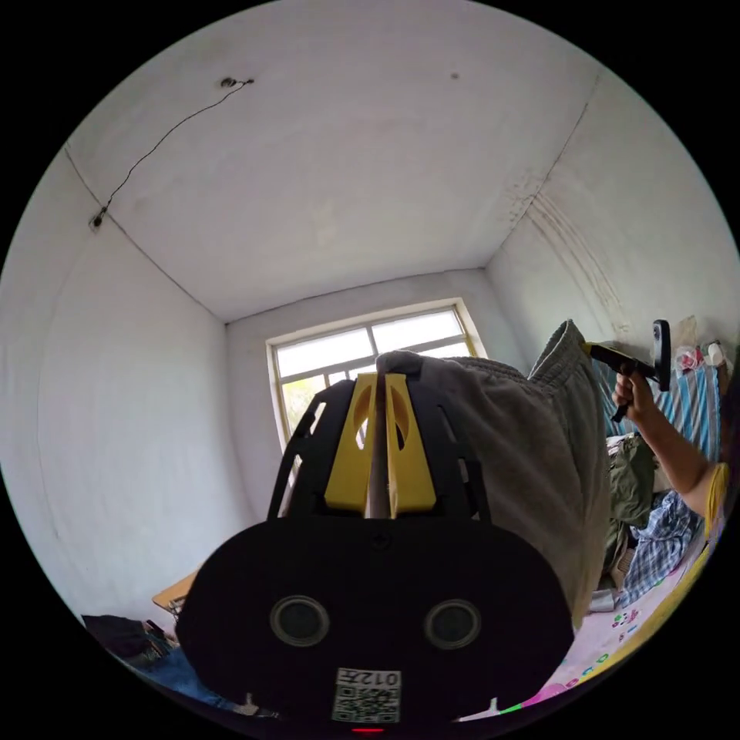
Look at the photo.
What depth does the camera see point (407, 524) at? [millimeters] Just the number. 51
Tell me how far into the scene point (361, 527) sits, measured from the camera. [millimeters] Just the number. 50
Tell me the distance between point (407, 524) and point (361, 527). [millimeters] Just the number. 12
